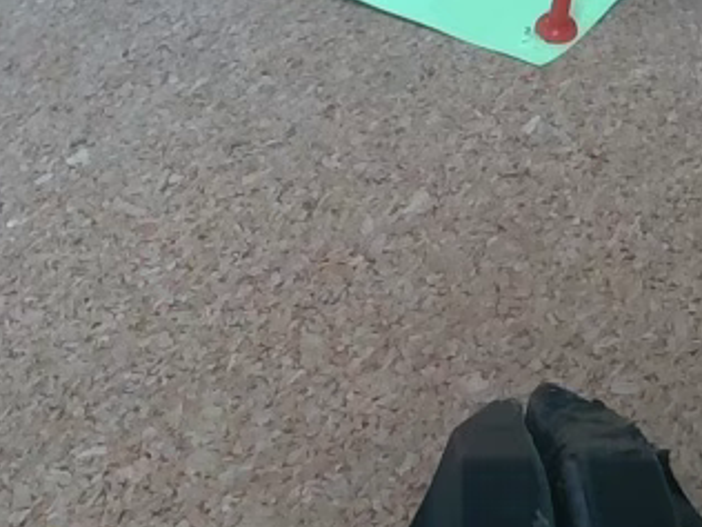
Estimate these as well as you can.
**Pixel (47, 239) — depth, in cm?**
14.4 cm

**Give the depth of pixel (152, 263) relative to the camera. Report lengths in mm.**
136 mm

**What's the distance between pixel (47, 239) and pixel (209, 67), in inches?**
1.9 in

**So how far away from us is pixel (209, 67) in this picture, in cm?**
17.1 cm

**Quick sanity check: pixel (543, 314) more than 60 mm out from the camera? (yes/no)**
yes

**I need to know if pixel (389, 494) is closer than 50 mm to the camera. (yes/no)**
no

